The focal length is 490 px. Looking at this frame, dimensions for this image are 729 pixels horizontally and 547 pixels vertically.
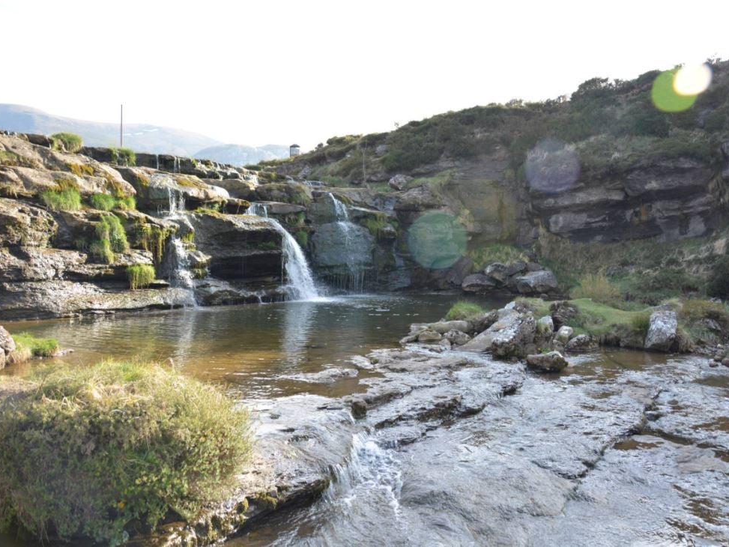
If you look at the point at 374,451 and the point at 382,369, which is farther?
the point at 382,369

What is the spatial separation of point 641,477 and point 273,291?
24.4m

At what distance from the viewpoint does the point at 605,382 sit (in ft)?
34.6

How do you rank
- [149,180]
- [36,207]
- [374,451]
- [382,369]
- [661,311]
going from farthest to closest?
[149,180] → [36,207] → [661,311] → [382,369] → [374,451]

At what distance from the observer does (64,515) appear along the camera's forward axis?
13.4 ft

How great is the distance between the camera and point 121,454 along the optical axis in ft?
13.7

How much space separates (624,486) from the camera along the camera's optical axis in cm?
592

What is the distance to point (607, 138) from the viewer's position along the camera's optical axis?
116ft

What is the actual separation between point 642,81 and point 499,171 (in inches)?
539

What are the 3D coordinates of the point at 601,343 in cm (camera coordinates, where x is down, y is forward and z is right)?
(215, 1469, 728)

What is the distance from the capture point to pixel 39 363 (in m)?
11.8

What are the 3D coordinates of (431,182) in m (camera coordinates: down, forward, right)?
(-7.59, 40.32, 5.58)

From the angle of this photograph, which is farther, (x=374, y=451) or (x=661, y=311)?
(x=661, y=311)

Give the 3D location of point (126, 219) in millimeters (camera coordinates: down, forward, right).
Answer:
(-2588, 23909, -11472)

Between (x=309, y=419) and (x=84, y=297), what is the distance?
18.9 metres

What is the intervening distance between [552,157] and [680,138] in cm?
826

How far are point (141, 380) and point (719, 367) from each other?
13020mm

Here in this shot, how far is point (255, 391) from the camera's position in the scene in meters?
9.42

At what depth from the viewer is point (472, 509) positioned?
534 cm

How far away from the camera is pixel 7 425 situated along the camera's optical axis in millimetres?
4212

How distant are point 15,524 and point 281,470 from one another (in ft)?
7.82

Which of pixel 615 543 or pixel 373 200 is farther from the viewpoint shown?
pixel 373 200

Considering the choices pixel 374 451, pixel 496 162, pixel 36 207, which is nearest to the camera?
pixel 374 451
